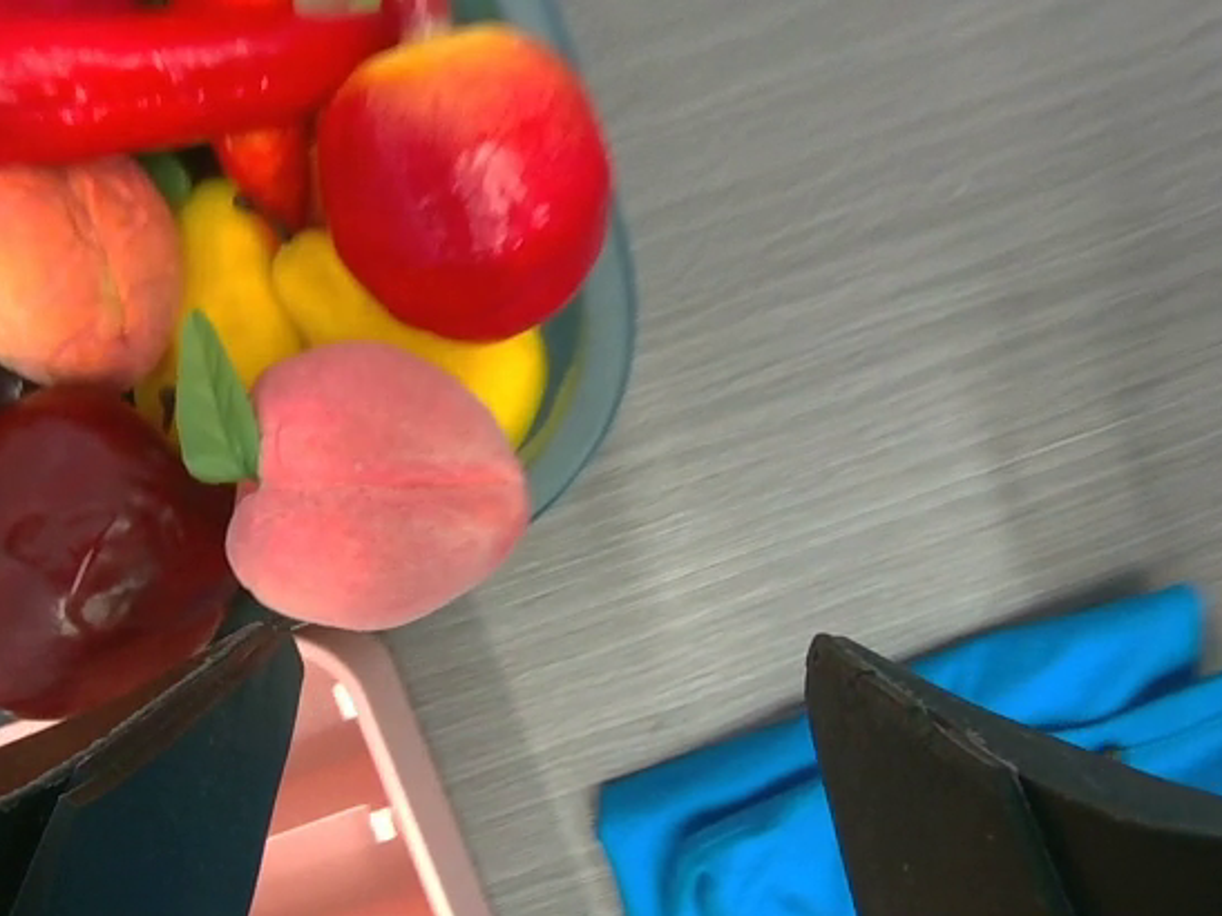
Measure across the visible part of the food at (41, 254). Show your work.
Actual size ≈ 5.2 cm
Opposite edges: (36, 168), (50, 382)
Size in the image = sqrt((50 - 36)^2 + (382 - 168)^2) = 214 px
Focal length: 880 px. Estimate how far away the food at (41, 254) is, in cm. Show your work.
Depth = focal length * actual size / size in the image = 880 * 5.2 / 214 = 21.4 cm
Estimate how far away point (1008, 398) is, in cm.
33.5
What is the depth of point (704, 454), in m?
0.336
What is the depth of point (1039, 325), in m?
0.333
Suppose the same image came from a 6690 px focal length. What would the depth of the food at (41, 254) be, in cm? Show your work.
Depth = focal length * actual size / size in the image = 6690 * 5.2 / 214 = 162.6 cm
